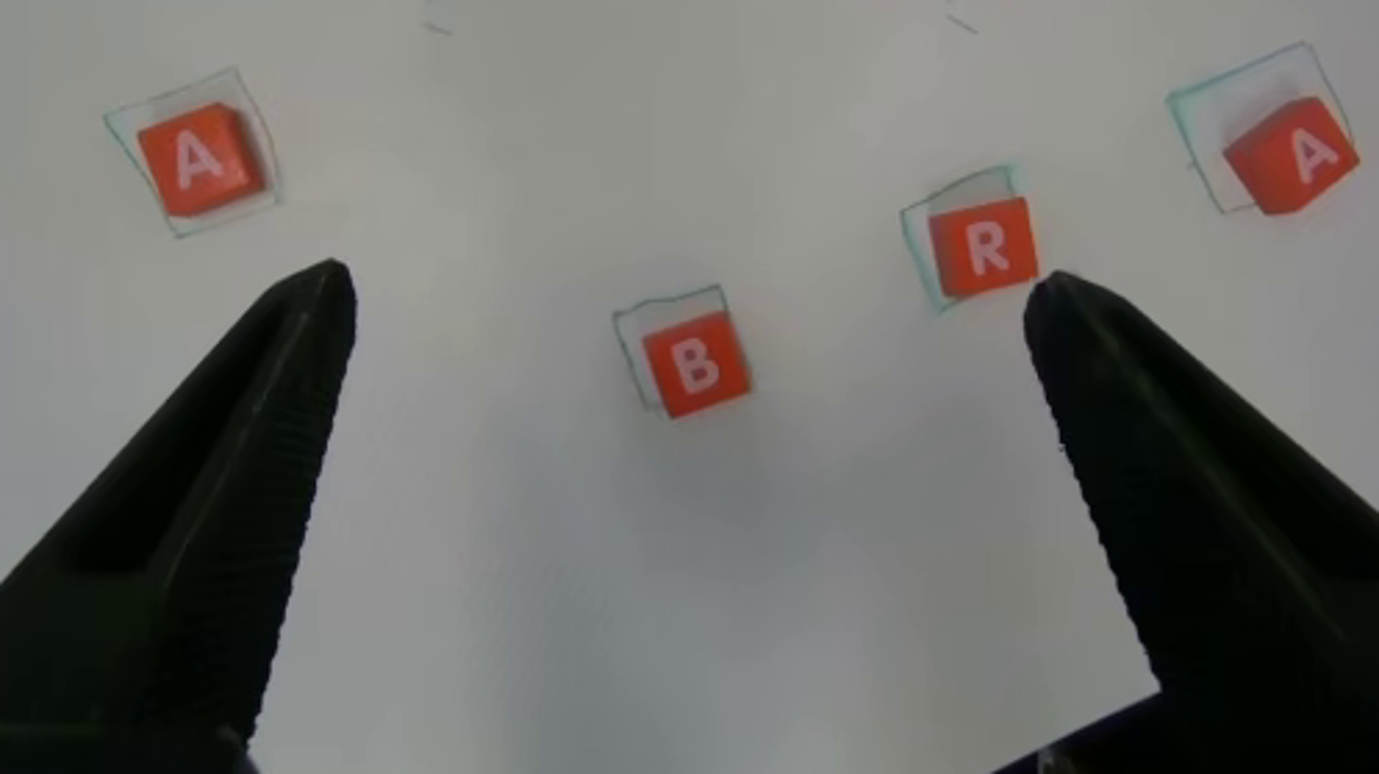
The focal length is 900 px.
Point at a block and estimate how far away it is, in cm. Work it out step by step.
Pixel: (1291, 156)
Edges: (1265, 118), (1320, 195)
Size in the image = sqrt((1320 - 1265)^2 + (195 - 118)^2) = 95 px
Actual size: about 3.3 cm
Depth = focal length * actual size / size in the image = 900 * 3.3 / 95 = 31.3 cm
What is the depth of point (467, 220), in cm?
31.5
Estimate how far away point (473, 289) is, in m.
0.316
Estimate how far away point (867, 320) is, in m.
0.322
